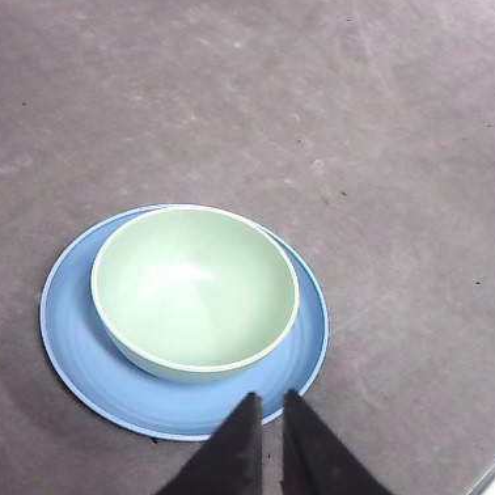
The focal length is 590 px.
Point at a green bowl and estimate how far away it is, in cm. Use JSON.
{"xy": [194, 288], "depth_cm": 45.9}
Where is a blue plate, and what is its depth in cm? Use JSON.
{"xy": [146, 403], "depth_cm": 38.9}
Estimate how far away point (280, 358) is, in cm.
42.7
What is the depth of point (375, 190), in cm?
58.7
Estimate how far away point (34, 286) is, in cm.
43.6
